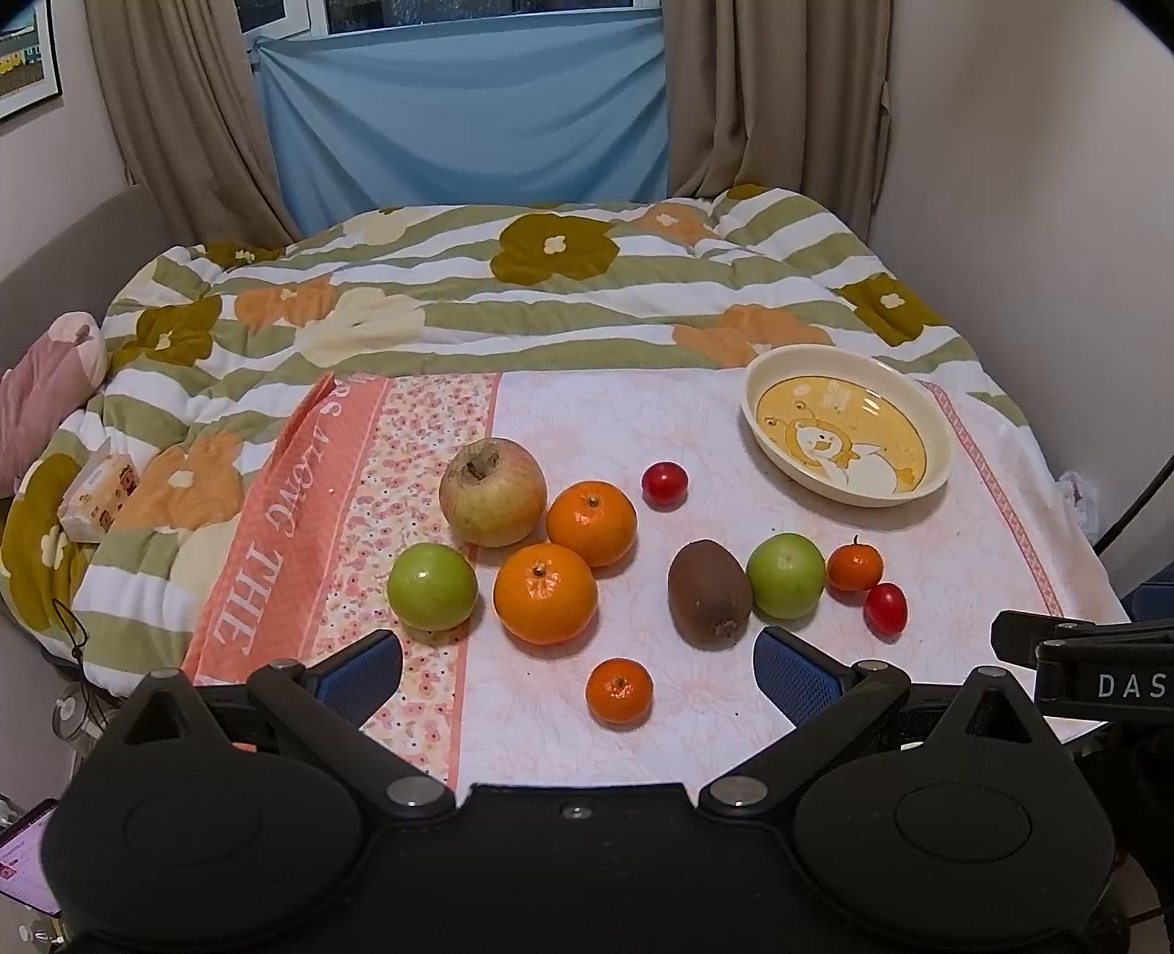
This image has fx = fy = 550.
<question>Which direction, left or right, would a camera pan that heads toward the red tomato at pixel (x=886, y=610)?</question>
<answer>right</answer>
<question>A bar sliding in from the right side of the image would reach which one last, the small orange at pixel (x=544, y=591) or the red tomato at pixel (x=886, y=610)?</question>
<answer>the small orange</answer>
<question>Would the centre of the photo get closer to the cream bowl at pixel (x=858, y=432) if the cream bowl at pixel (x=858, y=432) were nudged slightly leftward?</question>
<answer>yes</answer>
